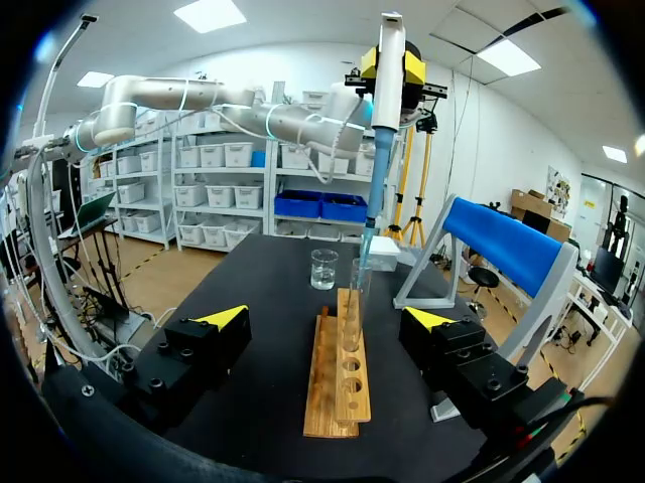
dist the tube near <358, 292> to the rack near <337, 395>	115 mm
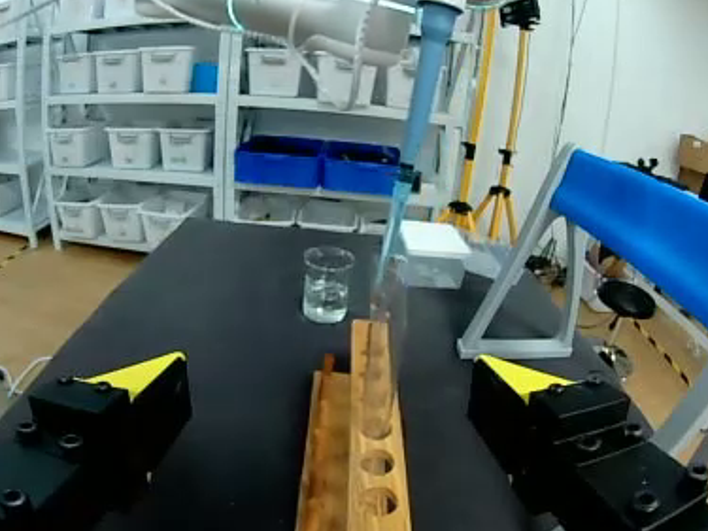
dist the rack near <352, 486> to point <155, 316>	365 mm
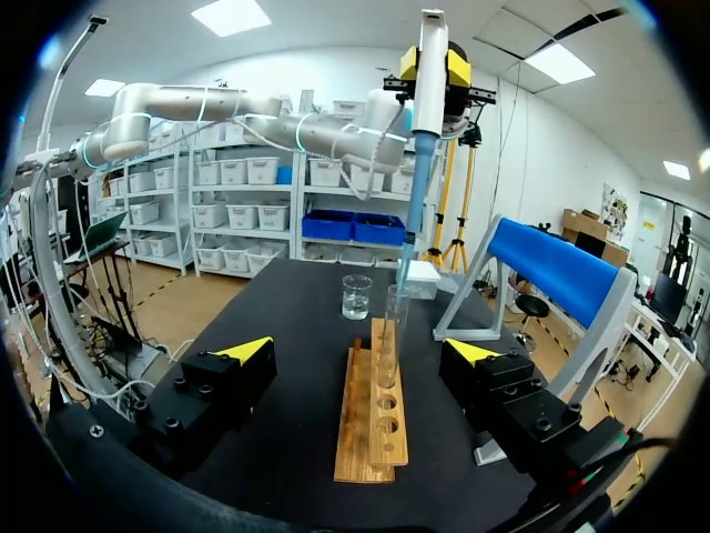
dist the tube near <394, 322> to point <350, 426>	147 mm
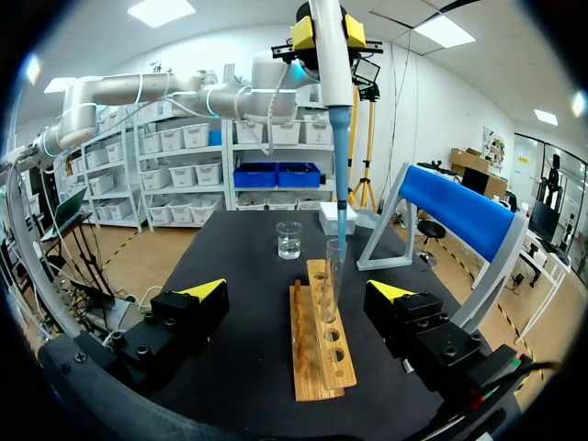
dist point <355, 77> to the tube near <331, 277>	1771 mm
